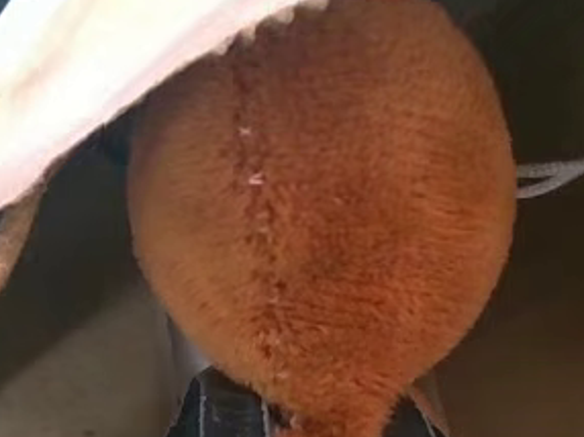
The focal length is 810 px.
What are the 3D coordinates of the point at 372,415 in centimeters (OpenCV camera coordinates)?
(0.7, 1.8, 7.2)

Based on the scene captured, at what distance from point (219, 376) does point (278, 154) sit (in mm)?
22

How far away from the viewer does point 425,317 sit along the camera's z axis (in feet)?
0.25

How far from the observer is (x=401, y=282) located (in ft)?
0.24

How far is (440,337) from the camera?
7.7 cm

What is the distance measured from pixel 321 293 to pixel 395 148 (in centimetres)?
1.5

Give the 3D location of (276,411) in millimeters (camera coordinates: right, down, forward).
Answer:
(-1, 18, 72)

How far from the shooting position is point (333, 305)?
73 millimetres

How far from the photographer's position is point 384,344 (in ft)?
0.24

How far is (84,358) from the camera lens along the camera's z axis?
114mm

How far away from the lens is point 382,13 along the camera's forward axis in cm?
8.0

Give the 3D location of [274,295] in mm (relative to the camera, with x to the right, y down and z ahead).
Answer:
(-2, 7, 73)

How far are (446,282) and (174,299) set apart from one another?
0.03 meters

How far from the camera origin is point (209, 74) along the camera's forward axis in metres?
0.08

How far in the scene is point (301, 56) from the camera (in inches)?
3.04
